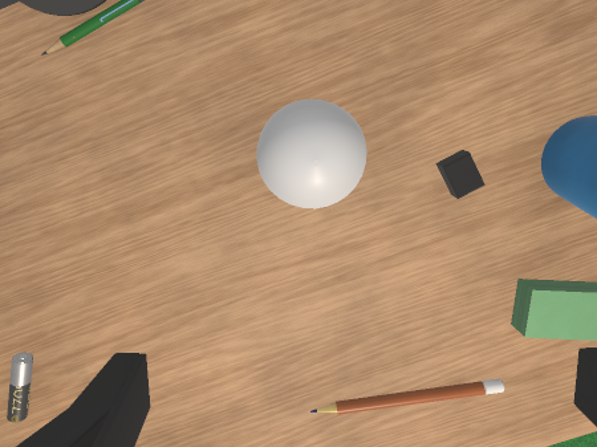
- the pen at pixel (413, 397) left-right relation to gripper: right
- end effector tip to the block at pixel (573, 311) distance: 31cm
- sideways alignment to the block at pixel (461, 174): 11cm to the right
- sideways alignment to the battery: 20cm to the left
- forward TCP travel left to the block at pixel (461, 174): 22cm
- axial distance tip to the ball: 17cm
